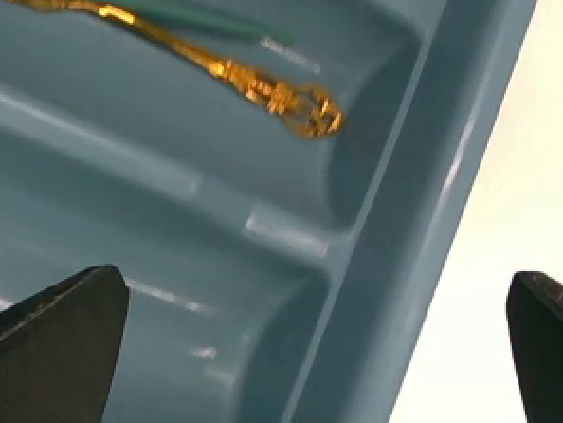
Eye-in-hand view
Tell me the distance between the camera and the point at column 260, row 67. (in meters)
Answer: 0.357 metres
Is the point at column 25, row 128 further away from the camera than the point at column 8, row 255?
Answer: no
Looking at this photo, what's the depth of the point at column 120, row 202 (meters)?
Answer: 0.308 metres
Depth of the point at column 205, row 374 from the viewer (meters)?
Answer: 0.352 metres
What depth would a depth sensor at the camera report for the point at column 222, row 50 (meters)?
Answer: 0.351 metres
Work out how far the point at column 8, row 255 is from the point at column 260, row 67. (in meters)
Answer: 0.141 metres
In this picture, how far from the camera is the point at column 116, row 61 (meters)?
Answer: 0.337 metres
